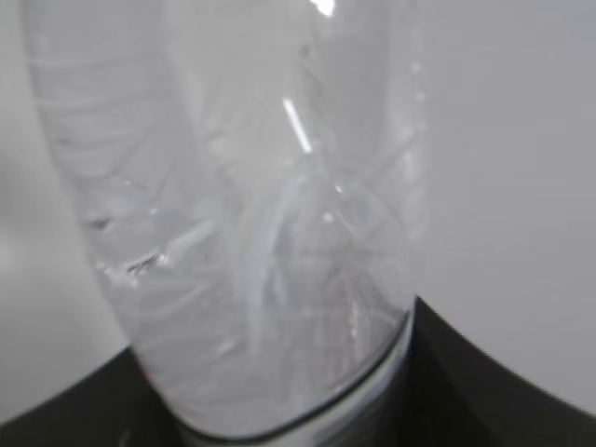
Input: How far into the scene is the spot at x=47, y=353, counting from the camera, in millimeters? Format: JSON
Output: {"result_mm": 206}
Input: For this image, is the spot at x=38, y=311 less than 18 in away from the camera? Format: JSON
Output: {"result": true}
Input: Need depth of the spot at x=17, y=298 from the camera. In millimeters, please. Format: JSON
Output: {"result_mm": 194}
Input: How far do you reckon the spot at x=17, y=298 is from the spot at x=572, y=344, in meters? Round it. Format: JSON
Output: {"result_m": 0.33}
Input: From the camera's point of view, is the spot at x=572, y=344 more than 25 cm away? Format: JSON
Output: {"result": true}
